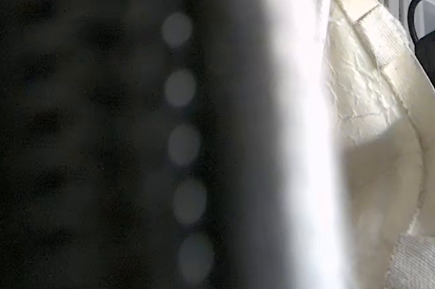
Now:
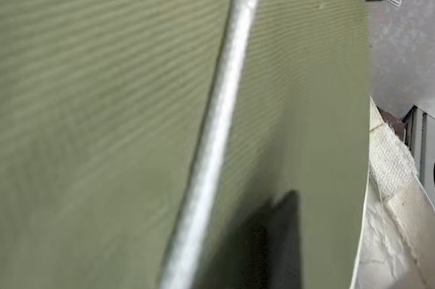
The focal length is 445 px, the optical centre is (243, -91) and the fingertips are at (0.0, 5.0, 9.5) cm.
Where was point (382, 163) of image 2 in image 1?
[379, 40]
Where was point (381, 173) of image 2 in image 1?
[377, 49]
